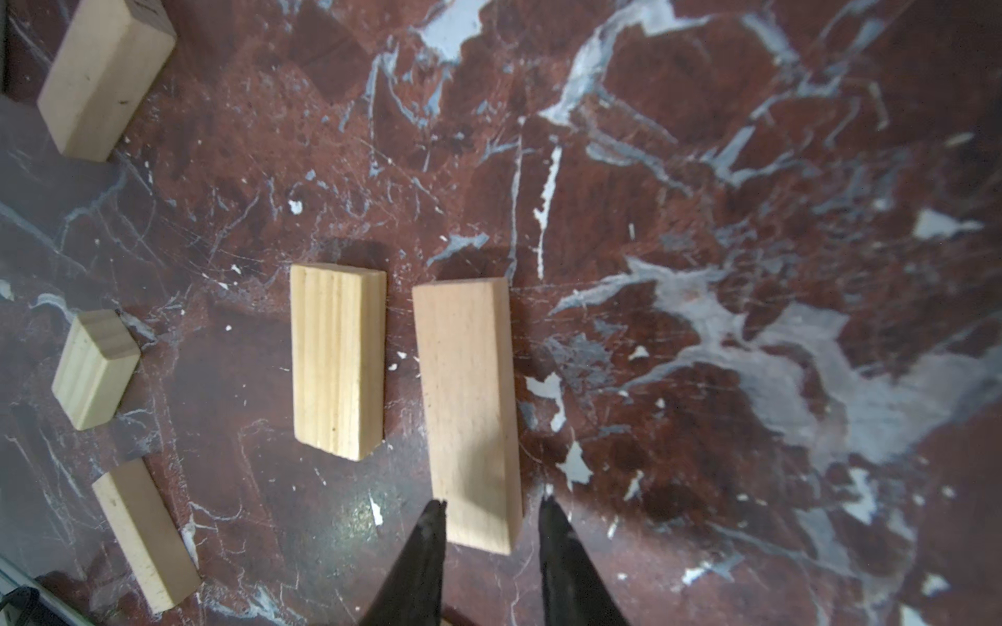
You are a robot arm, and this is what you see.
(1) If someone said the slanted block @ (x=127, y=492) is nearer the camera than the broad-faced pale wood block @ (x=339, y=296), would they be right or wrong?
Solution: Wrong.
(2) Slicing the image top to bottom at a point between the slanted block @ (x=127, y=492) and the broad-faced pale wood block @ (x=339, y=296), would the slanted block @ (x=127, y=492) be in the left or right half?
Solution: Left.
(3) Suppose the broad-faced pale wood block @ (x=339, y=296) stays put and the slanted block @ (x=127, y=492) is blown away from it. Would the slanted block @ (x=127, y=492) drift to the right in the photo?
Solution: No.
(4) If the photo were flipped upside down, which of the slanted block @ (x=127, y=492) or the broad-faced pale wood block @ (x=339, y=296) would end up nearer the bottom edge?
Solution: The broad-faced pale wood block.
